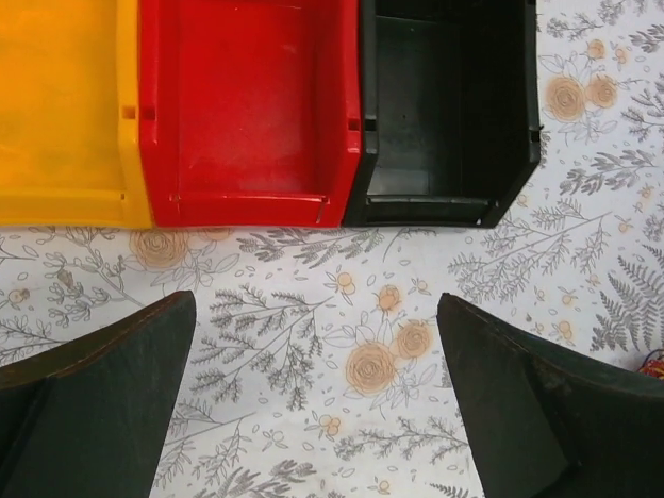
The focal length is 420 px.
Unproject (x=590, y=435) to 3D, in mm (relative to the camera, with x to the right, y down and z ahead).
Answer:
(42, 30, 68)

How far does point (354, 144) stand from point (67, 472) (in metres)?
0.205

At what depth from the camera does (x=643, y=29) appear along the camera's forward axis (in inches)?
15.41

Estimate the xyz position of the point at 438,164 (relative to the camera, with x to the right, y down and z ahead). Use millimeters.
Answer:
(86, -68, 338)

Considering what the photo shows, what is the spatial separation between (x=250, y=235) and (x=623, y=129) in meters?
0.348

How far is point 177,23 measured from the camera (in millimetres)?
285

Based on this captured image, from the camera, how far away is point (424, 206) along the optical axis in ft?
0.943

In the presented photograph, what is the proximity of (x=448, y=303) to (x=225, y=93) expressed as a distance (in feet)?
0.779

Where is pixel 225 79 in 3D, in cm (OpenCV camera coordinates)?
(-7.8, -12.3, 30.1)

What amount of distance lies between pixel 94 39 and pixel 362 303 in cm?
26.7

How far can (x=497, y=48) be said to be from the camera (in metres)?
0.297

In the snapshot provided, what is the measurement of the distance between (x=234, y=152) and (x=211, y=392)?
173 millimetres

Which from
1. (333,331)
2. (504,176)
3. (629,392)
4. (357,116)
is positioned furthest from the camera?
(333,331)

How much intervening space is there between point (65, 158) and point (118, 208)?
6.8 cm

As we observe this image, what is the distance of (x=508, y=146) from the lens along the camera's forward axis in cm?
28.7

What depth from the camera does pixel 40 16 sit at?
0.275 metres

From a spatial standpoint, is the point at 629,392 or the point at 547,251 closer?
the point at 629,392

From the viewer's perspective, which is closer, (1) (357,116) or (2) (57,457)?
(2) (57,457)

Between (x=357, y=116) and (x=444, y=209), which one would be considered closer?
(x=357, y=116)

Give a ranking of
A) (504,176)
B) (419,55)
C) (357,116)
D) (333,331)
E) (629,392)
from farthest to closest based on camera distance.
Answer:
(419,55) → (333,331) → (504,176) → (357,116) → (629,392)

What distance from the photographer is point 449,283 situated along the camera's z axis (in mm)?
339

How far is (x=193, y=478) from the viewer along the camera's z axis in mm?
289

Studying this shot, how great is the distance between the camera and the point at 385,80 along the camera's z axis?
1.084 feet
